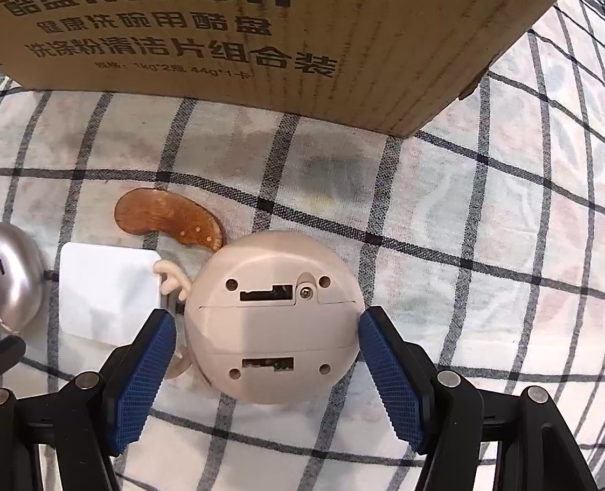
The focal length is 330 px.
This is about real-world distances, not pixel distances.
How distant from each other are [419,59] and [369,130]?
2.69 inches

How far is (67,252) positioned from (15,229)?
4.8cm

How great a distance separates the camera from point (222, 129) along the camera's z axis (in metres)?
0.150

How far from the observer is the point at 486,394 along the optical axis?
0.250ft

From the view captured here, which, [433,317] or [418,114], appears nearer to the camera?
[418,114]

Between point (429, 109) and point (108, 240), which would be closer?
point (429, 109)

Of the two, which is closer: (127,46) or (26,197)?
(127,46)

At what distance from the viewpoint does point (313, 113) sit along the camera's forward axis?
5.63 inches

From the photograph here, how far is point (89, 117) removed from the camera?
0.145 meters

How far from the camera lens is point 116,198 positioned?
0.146 meters

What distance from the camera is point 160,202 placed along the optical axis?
0.449 ft

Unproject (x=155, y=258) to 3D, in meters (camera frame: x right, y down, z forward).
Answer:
(-0.059, 0.006, 0.124)

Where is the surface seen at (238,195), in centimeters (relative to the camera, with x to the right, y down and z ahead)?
(-2.9, -2.3, 14.9)

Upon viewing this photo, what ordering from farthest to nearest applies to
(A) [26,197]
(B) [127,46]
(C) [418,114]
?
(A) [26,197], (C) [418,114], (B) [127,46]

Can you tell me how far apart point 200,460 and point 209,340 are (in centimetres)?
9.0

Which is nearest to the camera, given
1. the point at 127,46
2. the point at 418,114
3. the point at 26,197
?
the point at 127,46

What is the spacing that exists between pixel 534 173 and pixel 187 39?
192 millimetres

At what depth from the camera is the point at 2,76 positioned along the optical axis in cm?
14.0

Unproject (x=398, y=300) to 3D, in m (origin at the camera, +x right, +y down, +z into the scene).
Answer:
(0.046, 0.026, 0.152)

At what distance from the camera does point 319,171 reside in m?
0.151

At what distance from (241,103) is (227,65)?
0.130 ft

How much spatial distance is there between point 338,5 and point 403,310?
0.130 metres

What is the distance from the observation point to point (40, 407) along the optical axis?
5.8 cm
